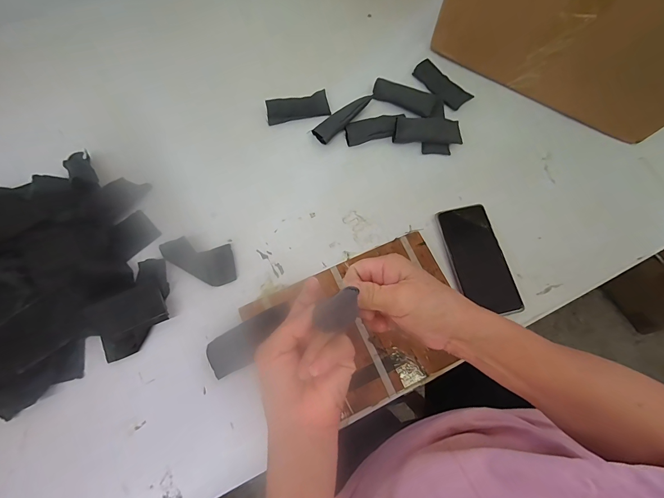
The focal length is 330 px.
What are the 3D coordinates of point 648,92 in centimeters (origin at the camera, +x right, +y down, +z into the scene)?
(51.1, -25.3, 53.4)

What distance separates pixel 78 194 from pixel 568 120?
777 millimetres

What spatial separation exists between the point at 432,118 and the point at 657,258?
0.98m

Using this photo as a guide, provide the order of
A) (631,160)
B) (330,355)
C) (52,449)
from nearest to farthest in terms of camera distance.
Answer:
(330,355) → (52,449) → (631,160)

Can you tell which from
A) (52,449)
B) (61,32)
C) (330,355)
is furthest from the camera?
(61,32)

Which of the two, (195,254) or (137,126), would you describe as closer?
(195,254)

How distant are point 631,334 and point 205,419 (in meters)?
1.48

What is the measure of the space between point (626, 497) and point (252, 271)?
0.41 metres

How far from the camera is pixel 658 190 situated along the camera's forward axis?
52.6cm

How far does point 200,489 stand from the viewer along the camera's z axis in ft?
1.28

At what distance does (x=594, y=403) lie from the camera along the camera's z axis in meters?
0.26

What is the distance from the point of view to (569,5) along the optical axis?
1.389ft

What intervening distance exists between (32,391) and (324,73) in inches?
24.49

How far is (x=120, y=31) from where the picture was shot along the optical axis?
63.9cm

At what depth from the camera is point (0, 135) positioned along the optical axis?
0.56 metres

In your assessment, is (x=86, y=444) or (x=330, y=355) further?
(x=86, y=444)

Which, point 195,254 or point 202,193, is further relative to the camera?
point 202,193

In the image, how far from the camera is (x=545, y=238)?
495mm

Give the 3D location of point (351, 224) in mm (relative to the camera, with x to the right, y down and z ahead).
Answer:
(28, -37, 493)

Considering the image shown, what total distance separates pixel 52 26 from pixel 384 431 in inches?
37.75

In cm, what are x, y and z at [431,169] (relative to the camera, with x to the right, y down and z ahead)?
(15.9, -12.7, 52.7)

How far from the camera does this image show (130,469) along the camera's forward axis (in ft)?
1.29

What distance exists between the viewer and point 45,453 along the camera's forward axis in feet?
1.30
